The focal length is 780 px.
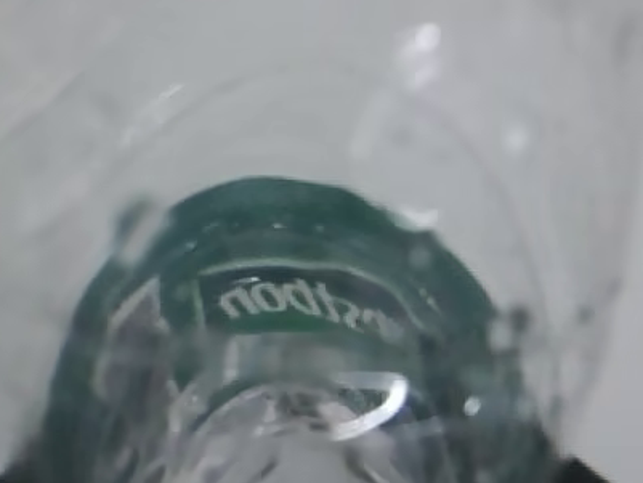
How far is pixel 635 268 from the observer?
0.398 meters

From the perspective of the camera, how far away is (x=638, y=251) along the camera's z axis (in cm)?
40.6

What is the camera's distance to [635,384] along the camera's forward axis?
0.359m

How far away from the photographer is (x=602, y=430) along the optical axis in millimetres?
338
